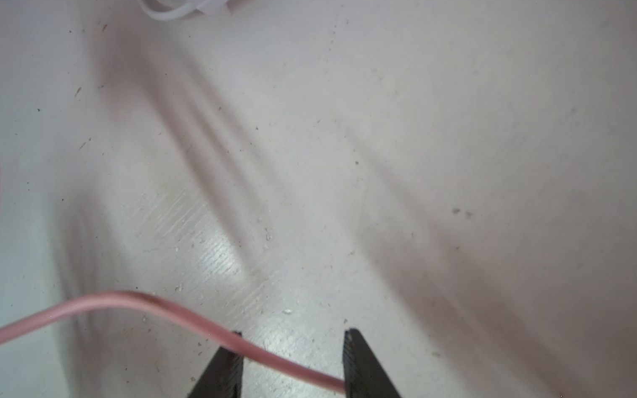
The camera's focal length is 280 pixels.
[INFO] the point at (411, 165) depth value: 6 in.
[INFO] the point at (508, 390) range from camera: 5 in.
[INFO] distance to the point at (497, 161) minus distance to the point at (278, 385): -1 in.
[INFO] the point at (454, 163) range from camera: 6 in.
